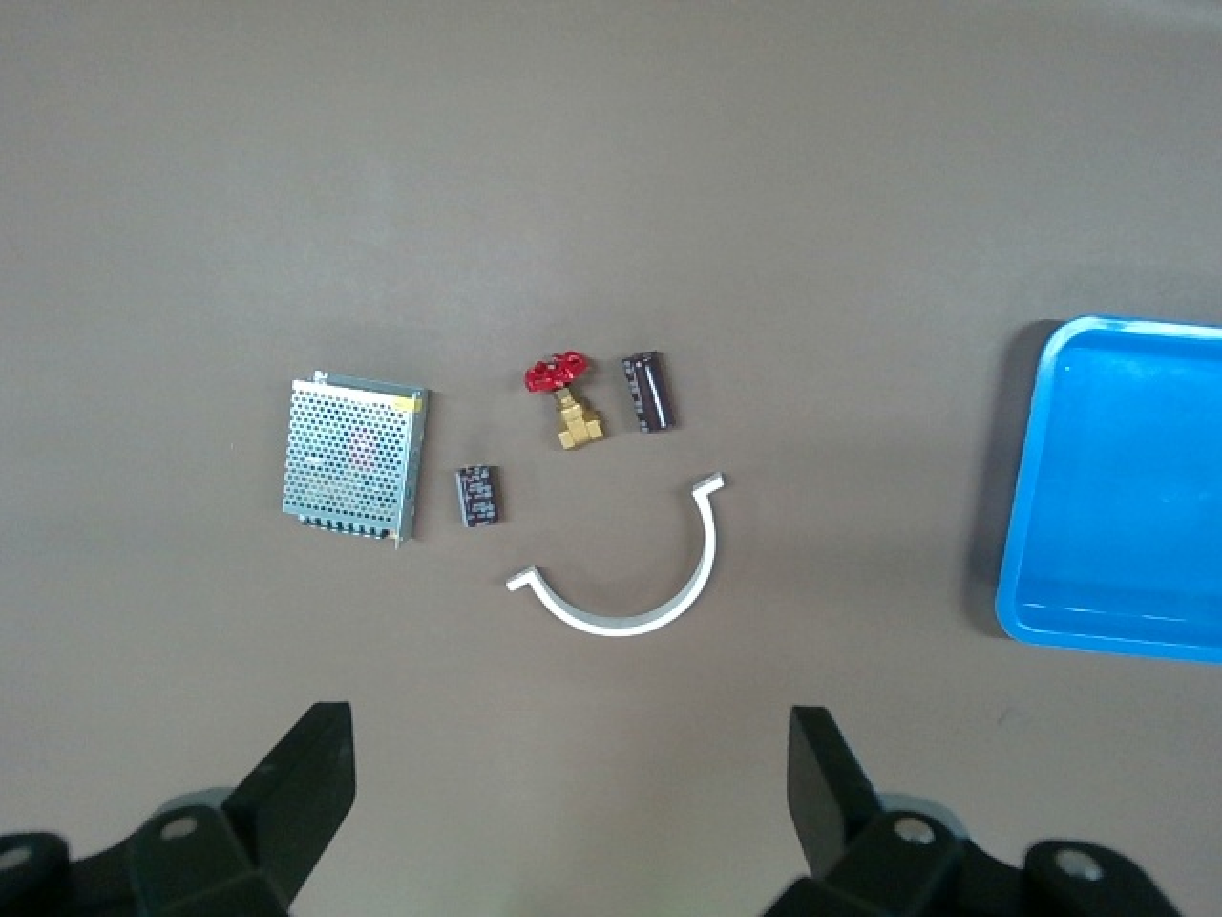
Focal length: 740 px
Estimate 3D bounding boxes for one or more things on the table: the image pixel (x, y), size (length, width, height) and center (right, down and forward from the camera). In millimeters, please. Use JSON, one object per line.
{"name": "white curved handle", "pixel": [598, 625], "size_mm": [195, 95, 25], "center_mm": [21, 95, 618]}

